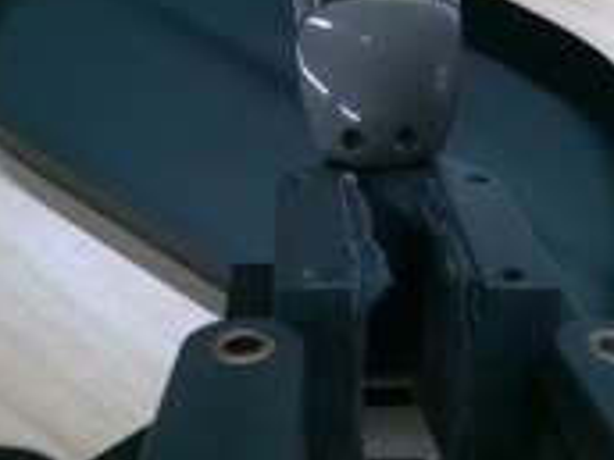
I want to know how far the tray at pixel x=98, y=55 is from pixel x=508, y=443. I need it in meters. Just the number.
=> 0.287
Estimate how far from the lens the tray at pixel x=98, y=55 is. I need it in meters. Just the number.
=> 0.327
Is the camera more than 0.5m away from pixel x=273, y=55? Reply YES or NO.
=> NO.
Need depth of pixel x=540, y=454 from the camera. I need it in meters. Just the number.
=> 0.077
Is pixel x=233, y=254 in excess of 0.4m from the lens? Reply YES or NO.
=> NO.
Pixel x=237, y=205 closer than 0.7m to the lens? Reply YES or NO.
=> YES.
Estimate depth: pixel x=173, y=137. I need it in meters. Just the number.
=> 0.308
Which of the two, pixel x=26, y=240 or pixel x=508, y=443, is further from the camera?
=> pixel x=26, y=240
